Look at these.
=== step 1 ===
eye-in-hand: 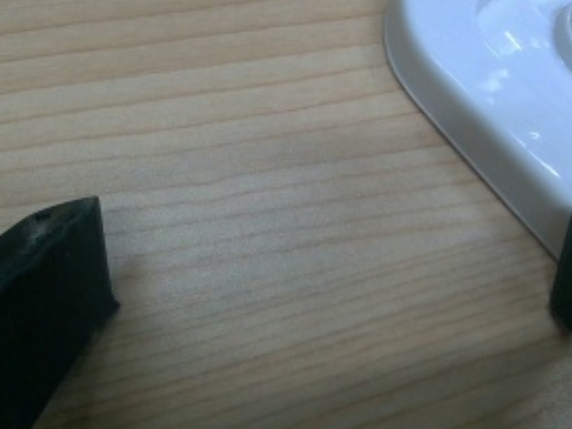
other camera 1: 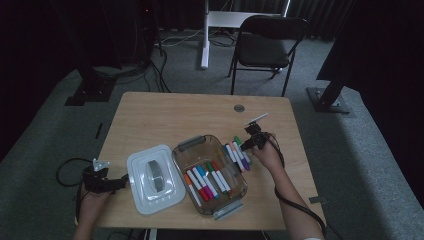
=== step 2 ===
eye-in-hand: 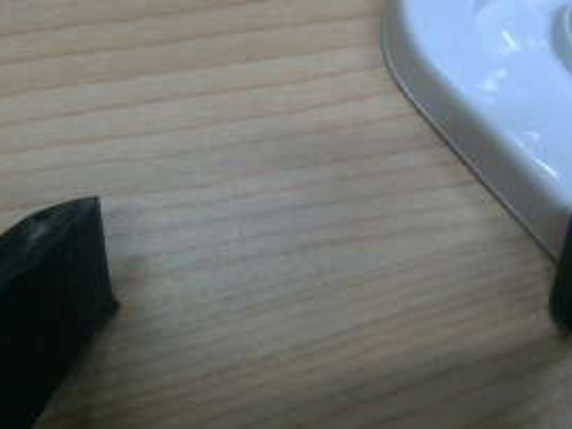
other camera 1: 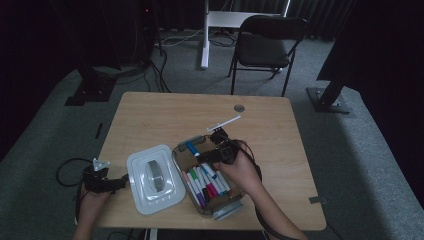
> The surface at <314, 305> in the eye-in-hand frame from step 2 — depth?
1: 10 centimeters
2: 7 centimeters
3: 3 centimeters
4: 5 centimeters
1
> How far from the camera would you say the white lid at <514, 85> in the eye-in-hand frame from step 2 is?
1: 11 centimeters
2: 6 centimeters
1
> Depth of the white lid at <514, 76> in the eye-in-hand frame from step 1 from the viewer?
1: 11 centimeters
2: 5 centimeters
1
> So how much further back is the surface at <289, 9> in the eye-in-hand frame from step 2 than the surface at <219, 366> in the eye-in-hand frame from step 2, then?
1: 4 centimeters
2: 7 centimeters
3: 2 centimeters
1
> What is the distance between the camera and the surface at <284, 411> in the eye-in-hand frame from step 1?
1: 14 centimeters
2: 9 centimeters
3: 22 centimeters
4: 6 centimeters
2
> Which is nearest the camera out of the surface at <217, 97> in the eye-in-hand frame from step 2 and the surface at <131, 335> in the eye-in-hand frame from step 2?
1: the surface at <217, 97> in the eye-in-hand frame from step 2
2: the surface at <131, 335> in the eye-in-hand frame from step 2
2
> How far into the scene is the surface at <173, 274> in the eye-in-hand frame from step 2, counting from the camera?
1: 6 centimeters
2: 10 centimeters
2
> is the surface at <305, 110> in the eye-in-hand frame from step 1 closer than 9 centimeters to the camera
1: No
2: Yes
1
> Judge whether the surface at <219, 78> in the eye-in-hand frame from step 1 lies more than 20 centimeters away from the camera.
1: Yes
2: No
2
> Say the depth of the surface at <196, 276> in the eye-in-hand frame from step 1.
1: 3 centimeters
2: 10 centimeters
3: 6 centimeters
2
